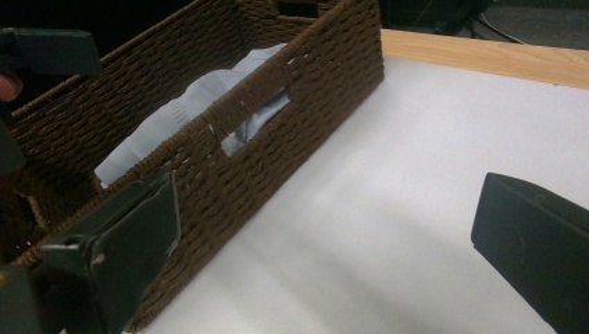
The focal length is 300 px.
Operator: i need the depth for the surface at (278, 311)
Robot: Approximately 23.1 centimeters.
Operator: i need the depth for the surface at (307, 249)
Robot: Approximately 25.8 centimeters.
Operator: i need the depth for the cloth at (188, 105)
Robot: Approximately 32.5 centimeters.
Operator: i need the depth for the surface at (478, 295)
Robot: Approximately 19.9 centimeters.
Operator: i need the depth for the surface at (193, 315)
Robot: Approximately 24.8 centimeters.
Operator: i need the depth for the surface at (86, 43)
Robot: Approximately 18.0 centimeters.
